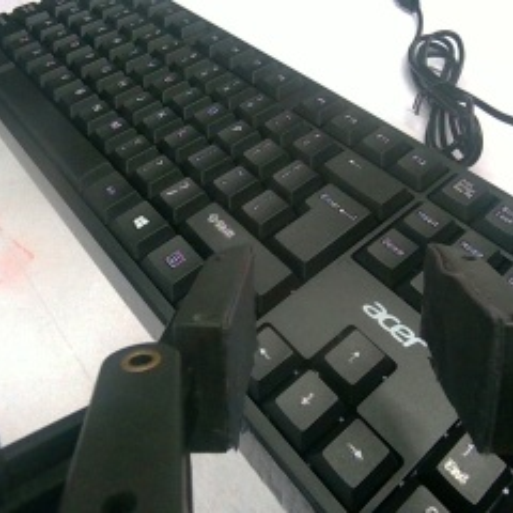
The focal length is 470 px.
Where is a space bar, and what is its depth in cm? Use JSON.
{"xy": [67, 148], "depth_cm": 20.3}
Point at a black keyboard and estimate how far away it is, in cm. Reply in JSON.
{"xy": [204, 154], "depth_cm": 19.2}
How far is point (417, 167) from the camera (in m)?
0.18
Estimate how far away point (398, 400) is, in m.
0.13
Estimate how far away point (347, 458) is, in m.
0.12
